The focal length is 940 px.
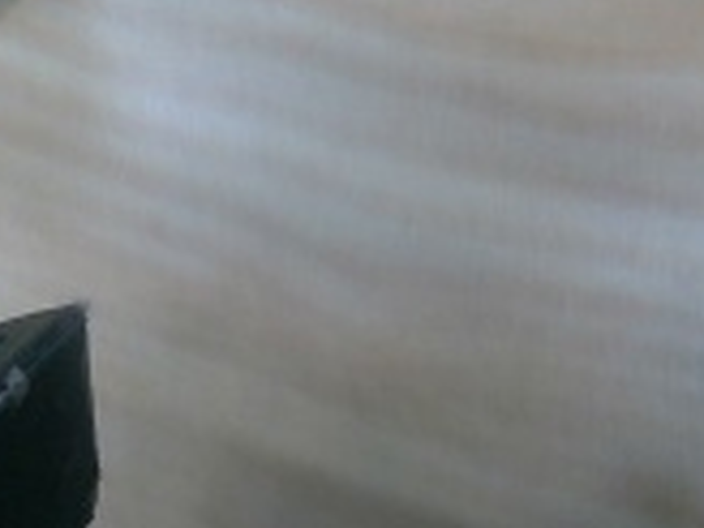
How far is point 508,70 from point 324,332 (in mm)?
49

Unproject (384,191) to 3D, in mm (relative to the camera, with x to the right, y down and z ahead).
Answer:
(5, -10, 134)

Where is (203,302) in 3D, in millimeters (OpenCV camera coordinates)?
(-20, 5, 129)

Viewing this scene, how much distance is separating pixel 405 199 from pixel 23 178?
0.055 metres

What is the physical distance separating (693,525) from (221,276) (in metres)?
0.071

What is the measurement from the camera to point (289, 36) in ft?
0.470

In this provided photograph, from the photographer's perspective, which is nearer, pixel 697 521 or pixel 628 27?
pixel 697 521

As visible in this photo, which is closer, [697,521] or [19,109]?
[697,521]

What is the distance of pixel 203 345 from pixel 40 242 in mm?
28

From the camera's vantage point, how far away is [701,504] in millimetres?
117

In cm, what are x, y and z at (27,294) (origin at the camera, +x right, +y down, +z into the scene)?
(-4.5, 0.4, 13.0)

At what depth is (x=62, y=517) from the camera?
90 millimetres

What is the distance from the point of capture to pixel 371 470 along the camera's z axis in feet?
0.394

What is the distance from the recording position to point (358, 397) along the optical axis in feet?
0.405

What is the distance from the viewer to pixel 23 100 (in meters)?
0.141

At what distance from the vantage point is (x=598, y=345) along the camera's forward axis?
0.125 meters

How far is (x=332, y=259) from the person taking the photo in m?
0.130

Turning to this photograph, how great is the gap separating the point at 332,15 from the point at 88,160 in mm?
43

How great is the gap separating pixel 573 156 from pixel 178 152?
57 mm

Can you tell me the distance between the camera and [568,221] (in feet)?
0.431
